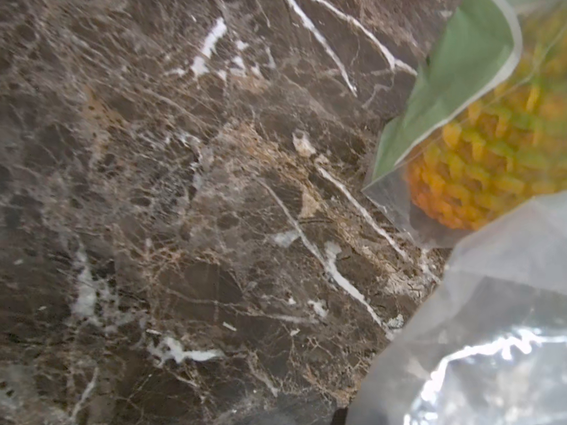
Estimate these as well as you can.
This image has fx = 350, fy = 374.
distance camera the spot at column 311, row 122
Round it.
roughly 23 centimetres

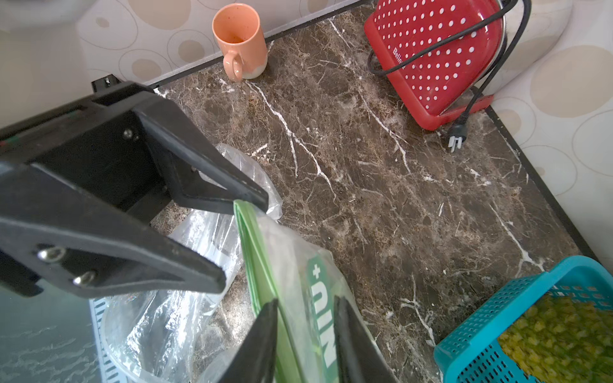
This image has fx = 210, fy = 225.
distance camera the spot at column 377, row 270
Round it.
roughly 38 centimetres

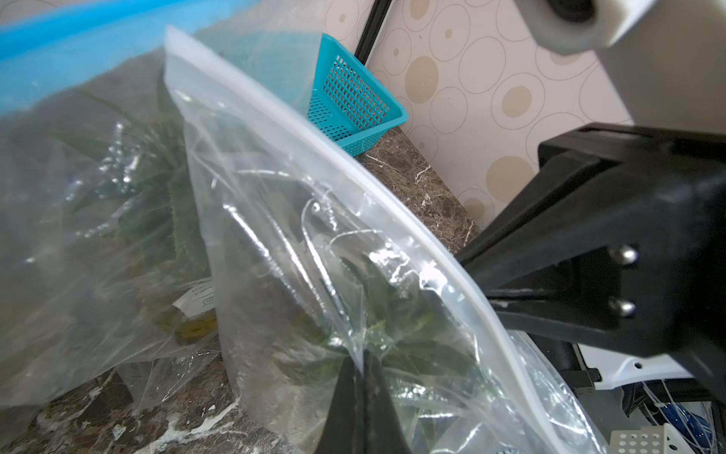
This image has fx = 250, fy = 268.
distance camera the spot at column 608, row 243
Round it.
roughly 8 centimetres

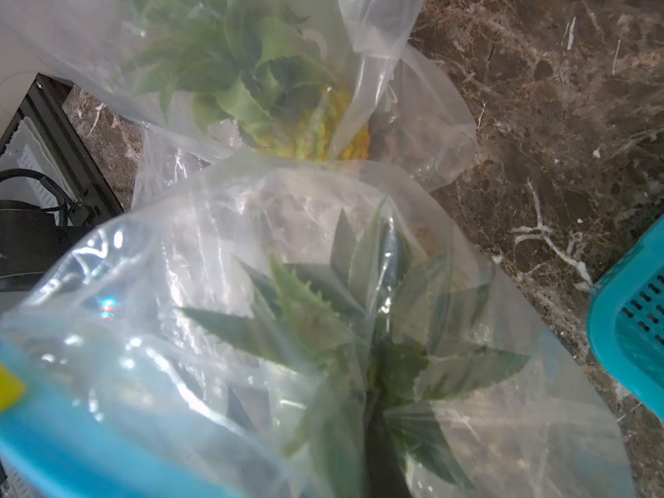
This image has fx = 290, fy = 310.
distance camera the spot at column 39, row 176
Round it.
roughly 49 centimetres

